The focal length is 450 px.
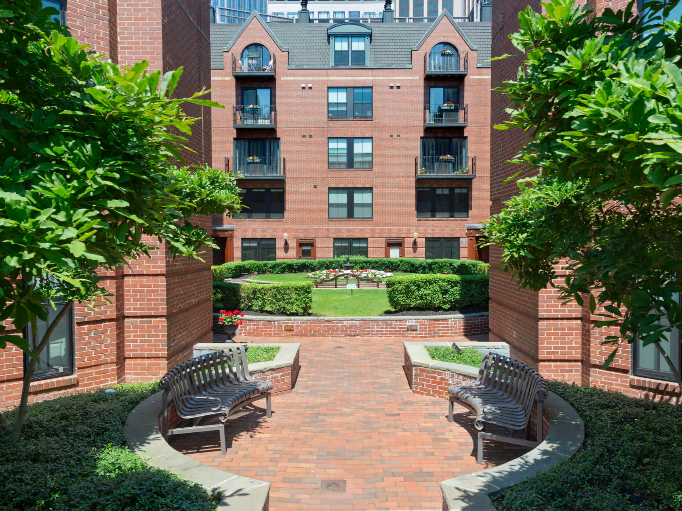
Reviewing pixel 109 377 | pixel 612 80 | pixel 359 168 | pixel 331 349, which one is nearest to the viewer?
pixel 612 80

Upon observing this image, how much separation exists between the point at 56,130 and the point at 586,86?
124 inches

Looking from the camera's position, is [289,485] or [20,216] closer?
[20,216]

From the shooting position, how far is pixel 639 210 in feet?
12.0

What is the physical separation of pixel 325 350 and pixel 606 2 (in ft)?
29.6

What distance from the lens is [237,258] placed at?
3206 cm

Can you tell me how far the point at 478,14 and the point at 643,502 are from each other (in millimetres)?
67577

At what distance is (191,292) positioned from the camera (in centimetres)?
896

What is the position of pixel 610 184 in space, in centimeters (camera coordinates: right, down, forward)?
(146, -38, 241)

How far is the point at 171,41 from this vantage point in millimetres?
8074

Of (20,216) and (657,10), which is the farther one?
(657,10)

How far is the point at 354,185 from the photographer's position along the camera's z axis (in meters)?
31.2

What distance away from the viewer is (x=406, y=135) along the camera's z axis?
31112 mm

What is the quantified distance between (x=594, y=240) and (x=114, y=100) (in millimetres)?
3688

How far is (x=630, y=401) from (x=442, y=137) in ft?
92.2

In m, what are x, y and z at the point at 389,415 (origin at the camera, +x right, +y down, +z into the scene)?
(0.76, 2.51, 7.01)

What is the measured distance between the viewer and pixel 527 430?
605 cm

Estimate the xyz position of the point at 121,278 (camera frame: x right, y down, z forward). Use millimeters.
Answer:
(-3674, 383, 7579)

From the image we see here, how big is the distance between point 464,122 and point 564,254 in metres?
29.5

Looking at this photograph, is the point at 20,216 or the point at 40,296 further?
the point at 40,296

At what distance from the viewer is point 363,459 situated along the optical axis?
554 centimetres

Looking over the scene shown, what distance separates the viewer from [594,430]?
4938 millimetres

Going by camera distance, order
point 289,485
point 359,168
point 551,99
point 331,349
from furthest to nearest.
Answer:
point 359,168, point 331,349, point 289,485, point 551,99
